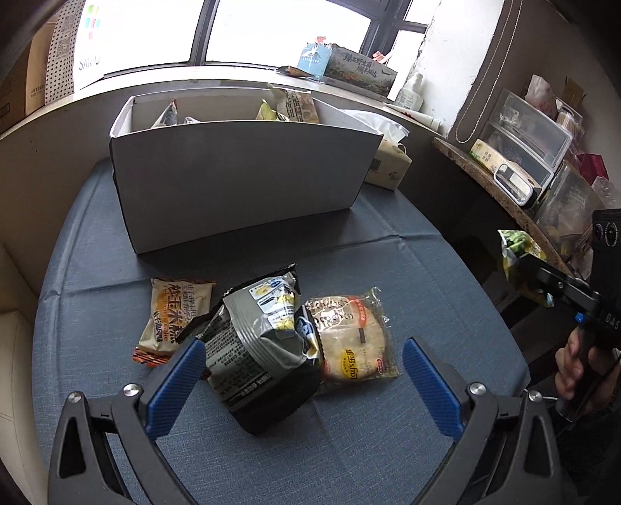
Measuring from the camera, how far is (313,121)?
309 millimetres

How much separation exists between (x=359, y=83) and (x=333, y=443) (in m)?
0.951

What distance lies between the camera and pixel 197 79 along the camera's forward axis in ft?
0.906

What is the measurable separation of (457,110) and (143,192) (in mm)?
851

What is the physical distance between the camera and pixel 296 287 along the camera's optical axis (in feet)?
0.533

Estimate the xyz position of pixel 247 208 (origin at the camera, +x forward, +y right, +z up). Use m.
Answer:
(0.234, -0.060, 0.062)

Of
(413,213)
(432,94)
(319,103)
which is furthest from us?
(432,94)

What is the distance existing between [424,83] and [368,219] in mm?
733

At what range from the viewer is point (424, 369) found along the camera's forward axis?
8.6 cm

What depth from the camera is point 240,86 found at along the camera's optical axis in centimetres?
31.7

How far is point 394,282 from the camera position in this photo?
0.260m

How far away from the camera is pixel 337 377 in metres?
0.157

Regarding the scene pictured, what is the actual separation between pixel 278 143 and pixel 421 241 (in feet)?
0.845

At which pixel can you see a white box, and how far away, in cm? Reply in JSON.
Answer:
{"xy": [241, 187], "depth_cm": 20.8}

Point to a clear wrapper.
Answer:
[353,342]

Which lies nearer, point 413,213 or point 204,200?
point 204,200

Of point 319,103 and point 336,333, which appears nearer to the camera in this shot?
point 336,333

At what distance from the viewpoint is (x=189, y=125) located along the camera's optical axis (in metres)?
0.136

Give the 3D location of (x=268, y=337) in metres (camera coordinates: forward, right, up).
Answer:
(0.116, -0.019, -0.034)
